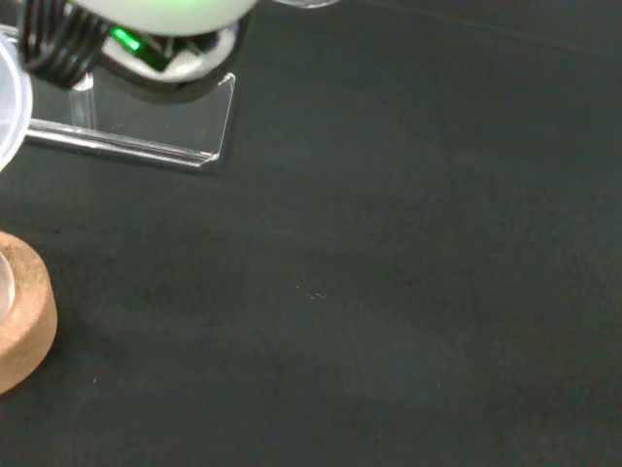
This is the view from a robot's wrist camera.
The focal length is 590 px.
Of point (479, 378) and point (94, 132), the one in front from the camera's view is point (479, 378).
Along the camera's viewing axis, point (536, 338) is 35.4 cm out.
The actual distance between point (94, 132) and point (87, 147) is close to 1.4 cm.
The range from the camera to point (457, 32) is 57.5 cm.
